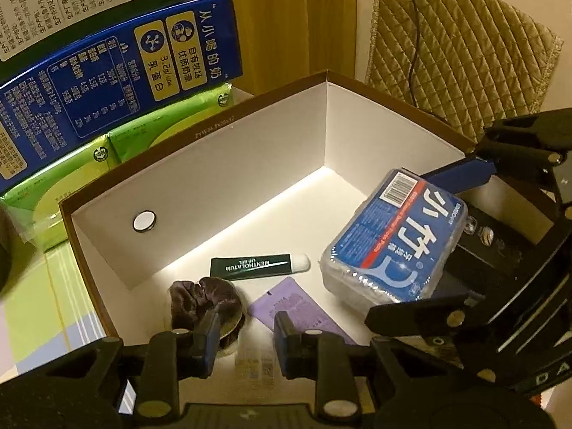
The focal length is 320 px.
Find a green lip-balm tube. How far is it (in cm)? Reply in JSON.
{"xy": [254, 266], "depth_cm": 26.2}
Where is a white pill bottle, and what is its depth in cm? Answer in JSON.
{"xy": [254, 362], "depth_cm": 22.3}
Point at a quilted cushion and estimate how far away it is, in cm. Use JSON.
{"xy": [459, 46], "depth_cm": 44.8}
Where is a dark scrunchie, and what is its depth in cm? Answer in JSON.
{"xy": [202, 298], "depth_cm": 22.3}
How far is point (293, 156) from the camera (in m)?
0.295
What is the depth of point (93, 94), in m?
0.232
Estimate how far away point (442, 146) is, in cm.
19.6
